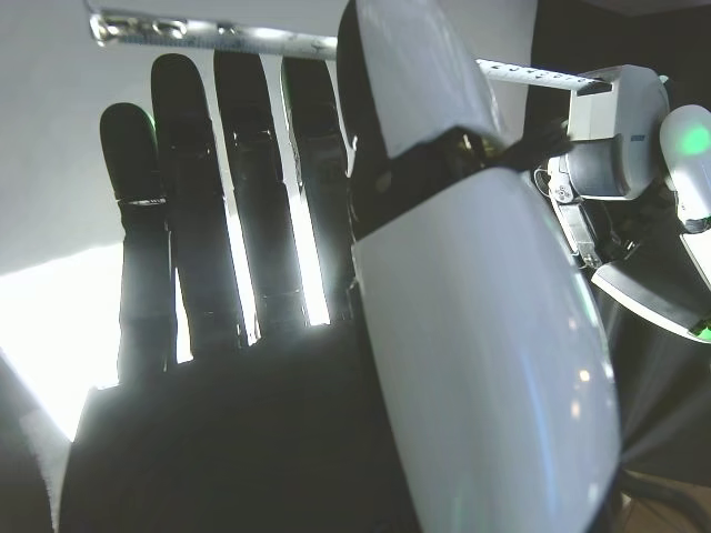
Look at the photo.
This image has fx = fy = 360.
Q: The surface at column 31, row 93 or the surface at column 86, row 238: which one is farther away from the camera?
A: the surface at column 86, row 238
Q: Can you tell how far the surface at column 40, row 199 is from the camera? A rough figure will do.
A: 0.26 m
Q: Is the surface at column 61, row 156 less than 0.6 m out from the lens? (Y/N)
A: Y
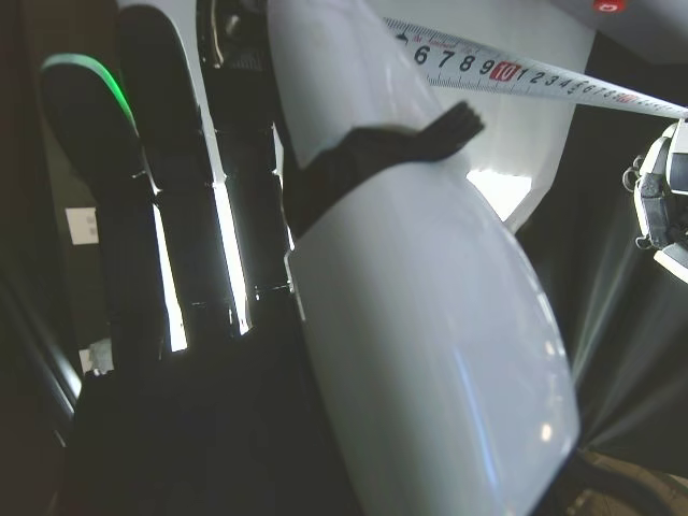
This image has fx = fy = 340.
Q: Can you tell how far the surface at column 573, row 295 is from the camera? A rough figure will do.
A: 0.76 m
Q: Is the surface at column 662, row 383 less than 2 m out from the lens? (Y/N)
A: Y
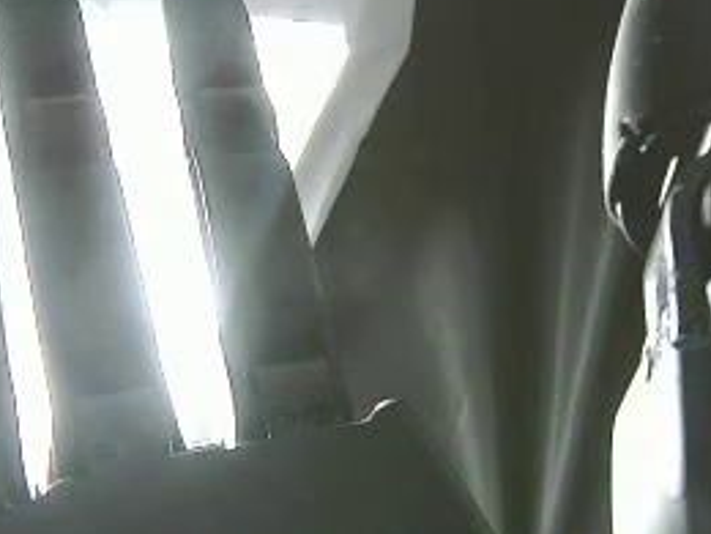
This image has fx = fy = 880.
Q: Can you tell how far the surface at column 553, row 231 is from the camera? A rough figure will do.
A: 0.88 m
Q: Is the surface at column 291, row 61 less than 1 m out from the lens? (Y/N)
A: Y
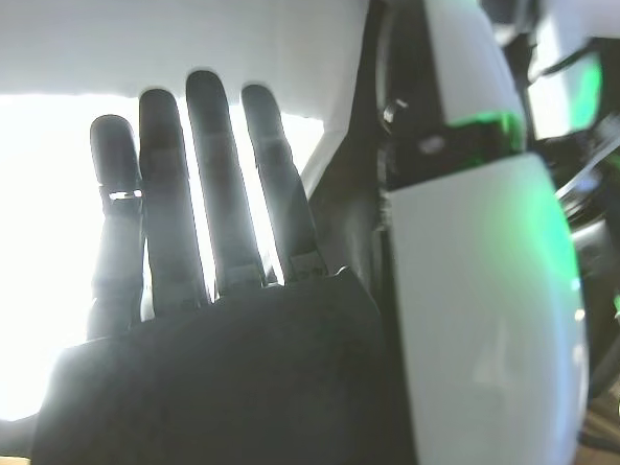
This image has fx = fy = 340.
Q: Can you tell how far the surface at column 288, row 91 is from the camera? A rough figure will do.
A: 0.56 m
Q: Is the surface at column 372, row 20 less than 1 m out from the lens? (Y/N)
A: Y
